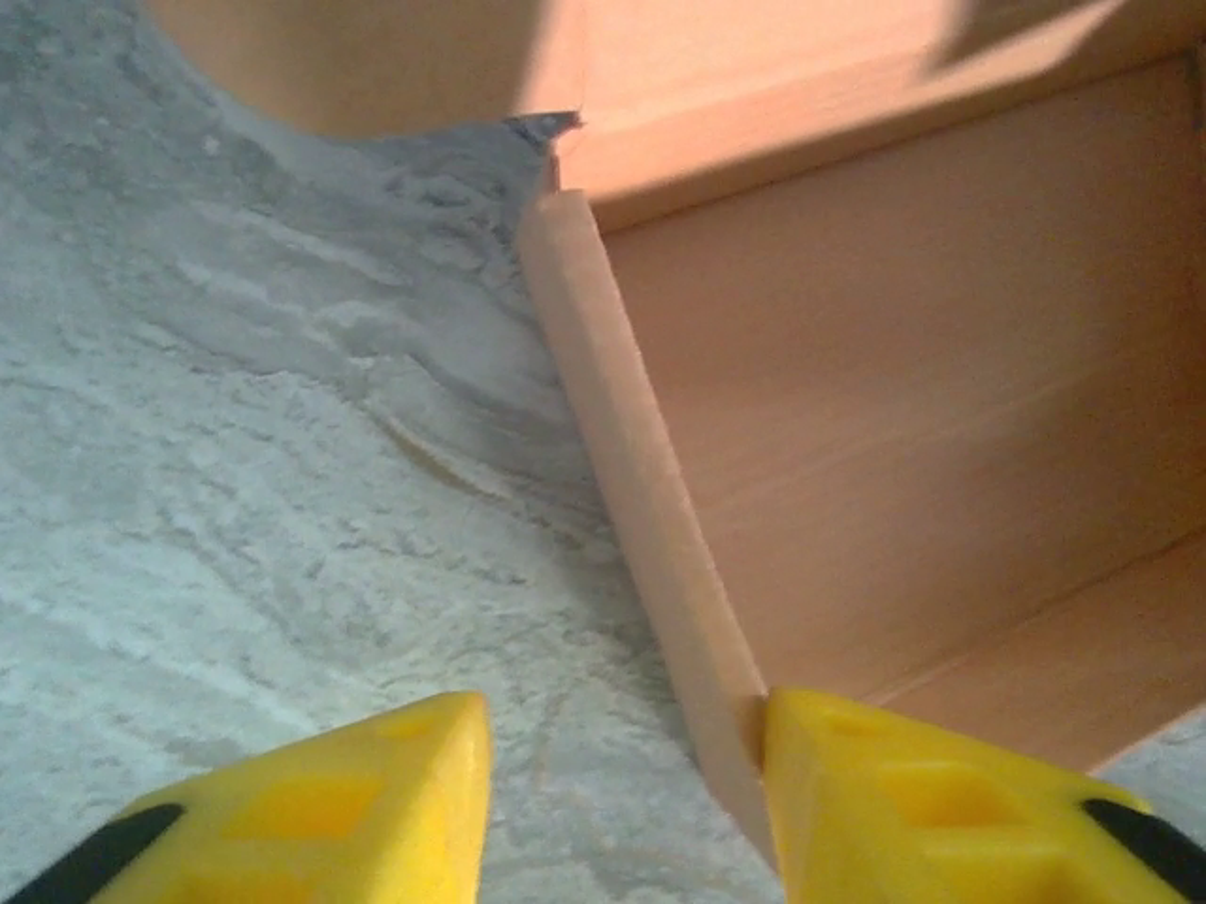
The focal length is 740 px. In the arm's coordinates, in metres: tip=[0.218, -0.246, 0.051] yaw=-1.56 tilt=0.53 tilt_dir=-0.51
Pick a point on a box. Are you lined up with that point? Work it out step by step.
Box: at (863, 258)
Spot straight below the gripper: (563, 657)
Error right in the picture ≈ 0.057 m
Error up in the picture ≈ 0.071 m
Picture right, in the arm's axes = (cos(yaw), sin(yaw)) = (cos(-1.56), sin(-1.56)) = (0.011, -1.000)
Picture up, in the arm's axes = (-sin(yaw), cos(yaw)) = (1.000, 0.011)
Move = error right × picture right + error up × picture up = 0.057 × (0.011, -1.000) + 0.071 × (1.000, 0.011) = (0.072, -0.056) m
New position = tip + move = (0.218, -0.246) + (0.072, -0.056) = (0.290, -0.302) m
Distance to move = √(0.072² + (-0.056)²) = 0.091 m
Lined up (within 0.02 m)? 0.091 ≥ 0.02, so no
